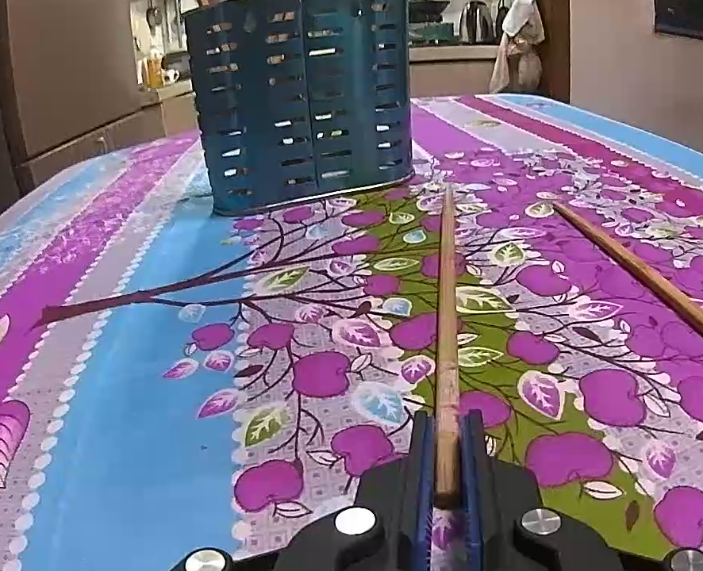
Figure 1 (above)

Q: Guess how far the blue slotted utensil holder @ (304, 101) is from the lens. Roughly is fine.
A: roughly 29 centimeters
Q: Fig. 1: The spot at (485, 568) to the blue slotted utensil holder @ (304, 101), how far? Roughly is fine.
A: roughly 28 centimeters
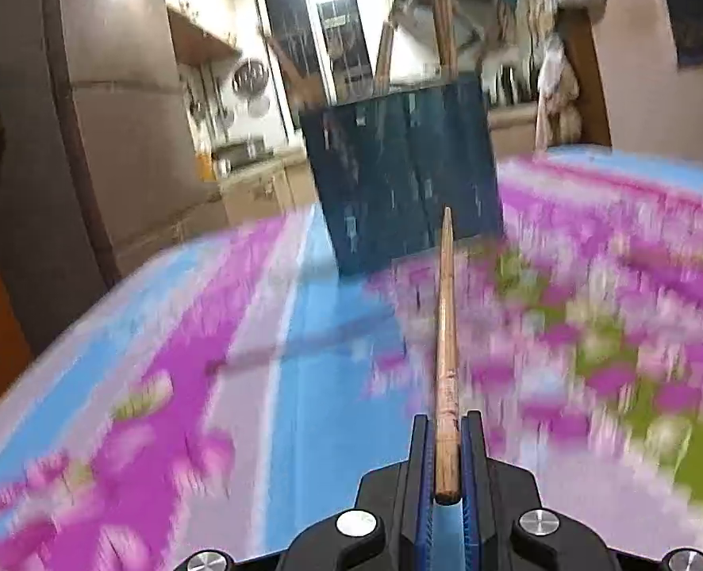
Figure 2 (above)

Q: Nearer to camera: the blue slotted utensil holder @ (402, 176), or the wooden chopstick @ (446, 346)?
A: the wooden chopstick
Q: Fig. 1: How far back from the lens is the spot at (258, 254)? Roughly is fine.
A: roughly 26 centimeters
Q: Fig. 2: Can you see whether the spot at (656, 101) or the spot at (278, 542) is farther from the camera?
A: the spot at (656, 101)
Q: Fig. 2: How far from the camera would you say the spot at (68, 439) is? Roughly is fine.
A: roughly 26 centimeters
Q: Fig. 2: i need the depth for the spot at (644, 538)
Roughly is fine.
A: roughly 10 centimeters
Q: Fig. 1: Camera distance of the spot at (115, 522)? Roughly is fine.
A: roughly 12 centimeters
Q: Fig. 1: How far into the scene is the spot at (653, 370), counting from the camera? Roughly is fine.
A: roughly 14 centimeters
